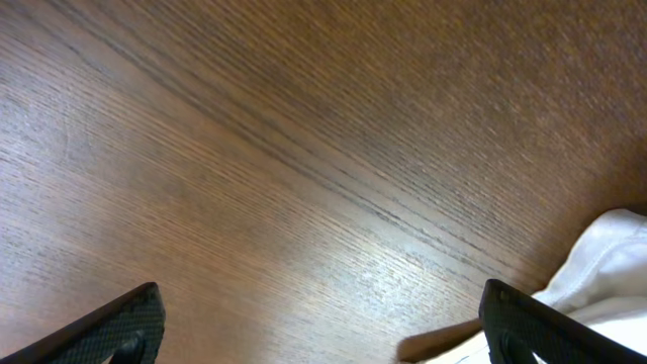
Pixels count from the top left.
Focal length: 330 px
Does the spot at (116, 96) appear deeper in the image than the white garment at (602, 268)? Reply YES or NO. NO
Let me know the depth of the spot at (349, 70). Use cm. 13.3
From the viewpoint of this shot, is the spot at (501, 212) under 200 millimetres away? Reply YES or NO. YES
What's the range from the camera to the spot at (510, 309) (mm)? 81
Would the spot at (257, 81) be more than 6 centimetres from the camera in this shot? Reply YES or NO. YES
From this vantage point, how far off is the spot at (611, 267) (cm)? 18.8
